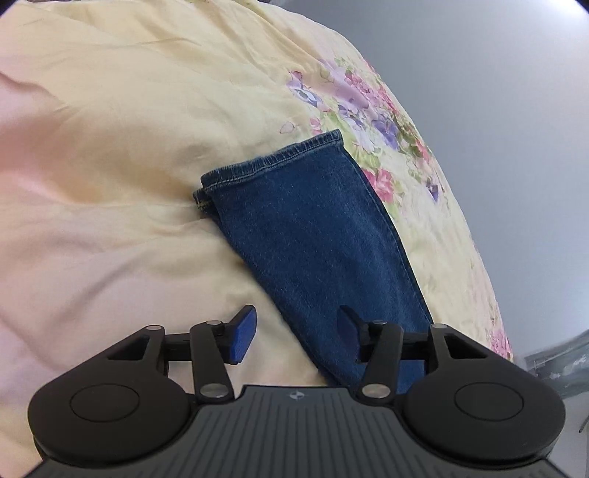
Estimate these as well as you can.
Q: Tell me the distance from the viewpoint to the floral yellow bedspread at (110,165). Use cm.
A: 11.6 cm
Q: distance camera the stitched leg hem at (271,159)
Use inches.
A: 8.4 in
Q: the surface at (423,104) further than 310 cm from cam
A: No
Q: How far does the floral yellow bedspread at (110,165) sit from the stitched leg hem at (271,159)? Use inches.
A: 5.0 in
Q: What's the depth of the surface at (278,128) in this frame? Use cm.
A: 24.1 cm
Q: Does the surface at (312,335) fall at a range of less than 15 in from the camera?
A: Yes
